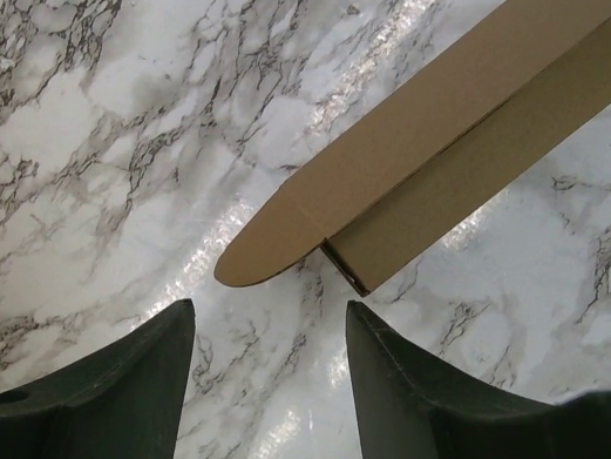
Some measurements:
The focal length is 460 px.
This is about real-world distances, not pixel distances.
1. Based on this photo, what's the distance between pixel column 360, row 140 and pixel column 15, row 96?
Approx. 213 mm
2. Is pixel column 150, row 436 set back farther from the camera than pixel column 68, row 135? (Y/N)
N
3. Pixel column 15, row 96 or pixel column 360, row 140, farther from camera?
Pixel column 15, row 96
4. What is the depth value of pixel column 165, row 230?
Approx. 258 mm
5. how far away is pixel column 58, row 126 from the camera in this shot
Approx. 255 mm
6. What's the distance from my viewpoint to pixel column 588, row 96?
Approx. 168 mm
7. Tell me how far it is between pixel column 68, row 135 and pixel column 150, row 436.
Approx. 209 mm
